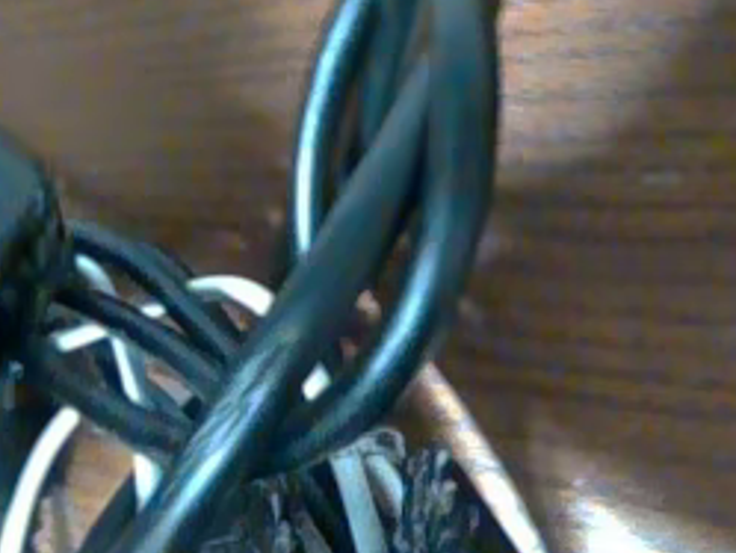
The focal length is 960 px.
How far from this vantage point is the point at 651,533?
0.353 ft

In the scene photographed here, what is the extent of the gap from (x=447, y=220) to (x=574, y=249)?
0.033m

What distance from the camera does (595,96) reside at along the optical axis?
105 mm

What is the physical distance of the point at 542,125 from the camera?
0.109 m

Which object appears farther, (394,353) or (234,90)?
(234,90)

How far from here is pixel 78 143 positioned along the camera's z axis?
0.157m

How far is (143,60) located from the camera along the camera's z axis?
14.6 centimetres

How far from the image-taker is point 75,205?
15.9cm

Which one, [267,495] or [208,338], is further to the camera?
[208,338]

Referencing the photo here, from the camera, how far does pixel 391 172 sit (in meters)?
0.084

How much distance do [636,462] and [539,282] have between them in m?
0.022

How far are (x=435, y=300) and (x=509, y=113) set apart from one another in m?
0.037

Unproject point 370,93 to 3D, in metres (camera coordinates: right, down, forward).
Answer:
(0.000, -0.020, 0.106)

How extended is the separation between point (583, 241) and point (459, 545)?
0.044m

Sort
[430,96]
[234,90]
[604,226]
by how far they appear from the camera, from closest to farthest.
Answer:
[430,96], [604,226], [234,90]

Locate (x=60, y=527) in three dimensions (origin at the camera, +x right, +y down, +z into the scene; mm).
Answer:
(-55, 44, 171)

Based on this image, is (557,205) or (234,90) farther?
(234,90)

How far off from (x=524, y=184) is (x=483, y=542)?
0.049 metres

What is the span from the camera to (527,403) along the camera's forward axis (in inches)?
4.51

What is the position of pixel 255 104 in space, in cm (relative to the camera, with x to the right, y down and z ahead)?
(-1.6, -2.4, 13.3)

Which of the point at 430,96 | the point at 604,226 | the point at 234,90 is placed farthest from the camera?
the point at 234,90

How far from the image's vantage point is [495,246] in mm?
114

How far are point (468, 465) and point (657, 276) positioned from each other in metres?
0.034
